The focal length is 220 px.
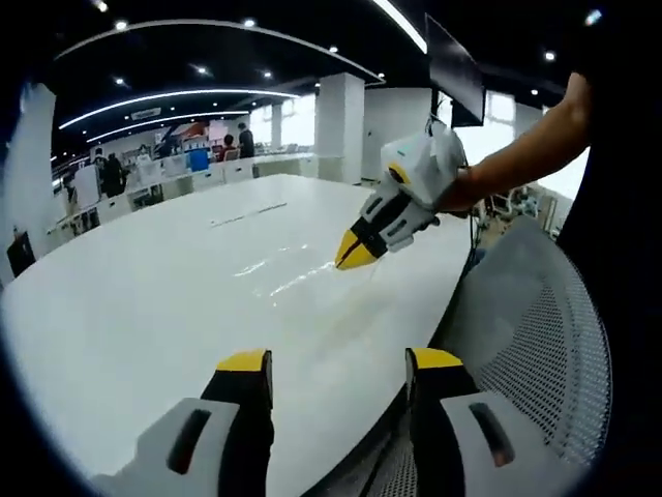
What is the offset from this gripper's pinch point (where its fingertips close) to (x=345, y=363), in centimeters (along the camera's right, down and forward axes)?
(1.2, 7.5, 9.4)

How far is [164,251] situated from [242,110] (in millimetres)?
6431

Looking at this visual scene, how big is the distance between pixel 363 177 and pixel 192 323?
5341 millimetres

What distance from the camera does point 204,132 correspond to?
4.279 m

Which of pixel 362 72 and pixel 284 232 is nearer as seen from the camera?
pixel 284 232

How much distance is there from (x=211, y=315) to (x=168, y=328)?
74 mm

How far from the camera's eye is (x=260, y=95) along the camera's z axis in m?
4.663

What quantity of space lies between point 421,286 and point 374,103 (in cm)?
549.0

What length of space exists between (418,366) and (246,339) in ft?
0.729

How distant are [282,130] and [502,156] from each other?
19.964 ft

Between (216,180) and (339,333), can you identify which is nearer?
(339,333)

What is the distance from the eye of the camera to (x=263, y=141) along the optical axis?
5.177m

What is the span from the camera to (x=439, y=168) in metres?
0.188

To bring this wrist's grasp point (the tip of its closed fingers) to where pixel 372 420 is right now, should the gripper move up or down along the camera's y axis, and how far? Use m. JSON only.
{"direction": "down", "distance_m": 0.109}

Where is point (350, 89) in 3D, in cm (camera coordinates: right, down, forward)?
(26.1, -328.6, 363.5)

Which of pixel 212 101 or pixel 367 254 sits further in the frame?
pixel 212 101

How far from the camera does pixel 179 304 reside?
10.71 inches

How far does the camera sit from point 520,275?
7.93 inches

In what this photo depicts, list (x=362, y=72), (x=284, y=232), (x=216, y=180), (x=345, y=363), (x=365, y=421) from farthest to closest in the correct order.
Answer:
(x=362, y=72) > (x=216, y=180) > (x=284, y=232) > (x=345, y=363) > (x=365, y=421)

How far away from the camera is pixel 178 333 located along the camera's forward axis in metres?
0.223

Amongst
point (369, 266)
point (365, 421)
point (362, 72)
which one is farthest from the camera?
point (362, 72)

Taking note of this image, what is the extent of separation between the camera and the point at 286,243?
1.562ft

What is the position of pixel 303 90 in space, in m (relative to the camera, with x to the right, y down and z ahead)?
(-0.870, -4.074, 4.506)

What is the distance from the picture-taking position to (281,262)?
40.3cm

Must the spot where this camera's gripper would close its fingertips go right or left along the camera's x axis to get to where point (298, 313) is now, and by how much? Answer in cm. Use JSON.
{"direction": "left", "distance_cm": 5.1}

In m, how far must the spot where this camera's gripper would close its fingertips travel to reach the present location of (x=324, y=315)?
0.168

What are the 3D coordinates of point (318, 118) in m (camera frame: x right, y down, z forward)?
(-0.426, -2.876, 4.200)
